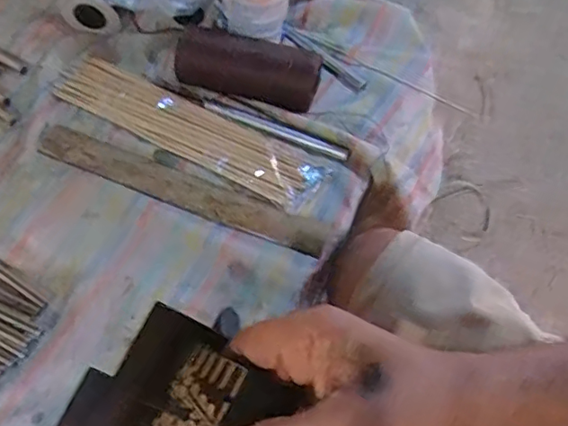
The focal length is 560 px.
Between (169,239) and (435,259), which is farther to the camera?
(169,239)

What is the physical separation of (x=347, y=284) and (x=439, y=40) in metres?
0.84

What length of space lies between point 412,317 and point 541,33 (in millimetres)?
1016

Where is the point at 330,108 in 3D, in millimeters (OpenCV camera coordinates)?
(51, -115, 613)

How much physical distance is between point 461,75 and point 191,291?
856mm

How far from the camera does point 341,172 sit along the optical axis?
56.2 cm

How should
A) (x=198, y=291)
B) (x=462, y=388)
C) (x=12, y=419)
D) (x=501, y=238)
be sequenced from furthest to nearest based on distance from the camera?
(x=501, y=238) > (x=198, y=291) > (x=12, y=419) > (x=462, y=388)

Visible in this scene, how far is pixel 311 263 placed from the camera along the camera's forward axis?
19.85 inches

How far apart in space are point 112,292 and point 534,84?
39.64 inches

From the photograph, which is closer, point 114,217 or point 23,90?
point 114,217

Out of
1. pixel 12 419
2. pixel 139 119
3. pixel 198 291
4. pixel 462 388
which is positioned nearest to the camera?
pixel 462 388

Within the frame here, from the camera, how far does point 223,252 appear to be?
50.5 cm

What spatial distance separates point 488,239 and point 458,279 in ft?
2.10

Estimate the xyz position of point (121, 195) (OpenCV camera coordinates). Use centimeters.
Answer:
(-15.6, -1.7, 53.5)

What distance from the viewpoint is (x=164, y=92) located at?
597mm

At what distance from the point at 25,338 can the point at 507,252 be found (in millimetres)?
861

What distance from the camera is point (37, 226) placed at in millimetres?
509

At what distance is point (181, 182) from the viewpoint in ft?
1.78

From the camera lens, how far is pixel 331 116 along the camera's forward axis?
60.6cm

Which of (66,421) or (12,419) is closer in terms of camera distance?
(66,421)

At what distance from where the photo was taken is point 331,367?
257mm

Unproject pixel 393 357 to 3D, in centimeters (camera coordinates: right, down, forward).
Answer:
(5.0, 6.7, 25.8)

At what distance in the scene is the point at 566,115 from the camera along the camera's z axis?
1135mm
